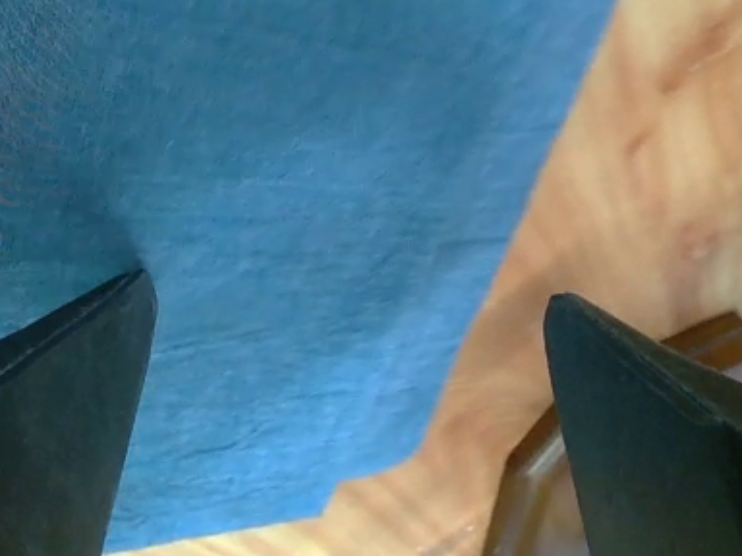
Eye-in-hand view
### Should you shift left or right to be lined up with the blue cloth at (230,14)?
left

### Measured only along the gripper's pointing direction, how far away from the fingertips is the blue cloth, in m? Just the number.
0.032

